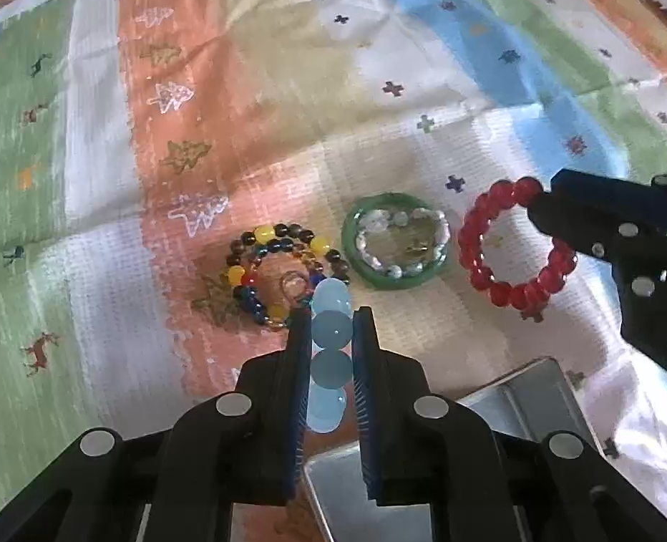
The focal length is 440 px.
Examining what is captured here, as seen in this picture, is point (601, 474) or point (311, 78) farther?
point (311, 78)

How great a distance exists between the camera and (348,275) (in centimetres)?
30.2

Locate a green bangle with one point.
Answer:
(396,242)

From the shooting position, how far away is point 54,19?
1.289ft

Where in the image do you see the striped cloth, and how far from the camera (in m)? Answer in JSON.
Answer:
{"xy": [109, 145], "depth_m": 0.326}

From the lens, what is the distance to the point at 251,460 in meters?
0.073

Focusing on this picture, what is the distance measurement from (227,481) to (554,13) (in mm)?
624

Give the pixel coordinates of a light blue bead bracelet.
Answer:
[328,346]

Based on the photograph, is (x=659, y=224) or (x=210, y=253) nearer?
(x=659, y=224)

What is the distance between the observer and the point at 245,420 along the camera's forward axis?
7.8 cm

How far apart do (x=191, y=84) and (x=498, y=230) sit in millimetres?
292

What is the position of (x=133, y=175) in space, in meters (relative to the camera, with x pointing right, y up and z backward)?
(-0.159, 0.072, -0.318)

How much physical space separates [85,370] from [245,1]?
0.405 meters

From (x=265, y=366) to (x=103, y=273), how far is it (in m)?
0.230

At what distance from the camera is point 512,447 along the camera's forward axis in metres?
0.074

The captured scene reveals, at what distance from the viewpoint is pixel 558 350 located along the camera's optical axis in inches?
10.71

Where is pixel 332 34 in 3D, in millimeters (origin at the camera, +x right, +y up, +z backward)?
(-1, 234, -393)

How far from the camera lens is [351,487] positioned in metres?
0.233

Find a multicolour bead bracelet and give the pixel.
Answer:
(280, 271)

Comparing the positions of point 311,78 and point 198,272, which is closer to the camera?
point 198,272

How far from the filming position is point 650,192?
12.9cm
